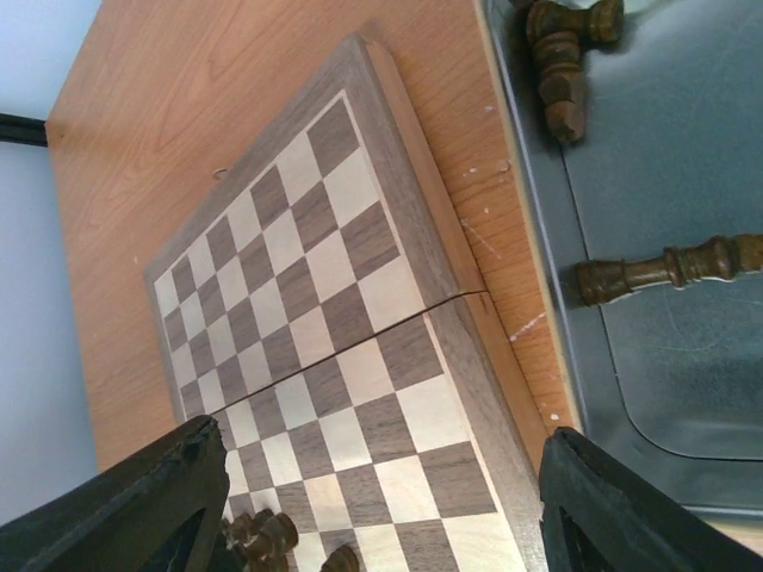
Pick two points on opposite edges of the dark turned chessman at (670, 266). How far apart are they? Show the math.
Actual size ≈ 1.3 cm
Opposite edges: (667, 247), (675, 287)
Apparent size = sqrt((675 - 667)^2 + (287 - 247)^2) = 41 px
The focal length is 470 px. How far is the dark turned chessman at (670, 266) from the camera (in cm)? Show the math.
Distance = focal length * actual size / apparent size = 470 * 1.3 / 41 = 14.9 cm
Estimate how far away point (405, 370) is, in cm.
21.7
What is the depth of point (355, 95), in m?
0.230
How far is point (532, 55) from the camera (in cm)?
17.6
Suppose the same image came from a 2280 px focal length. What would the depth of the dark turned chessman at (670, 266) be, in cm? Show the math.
Distance = focal length * actual size / apparent size = 2280 * 1.3 / 41 = 72.3 cm
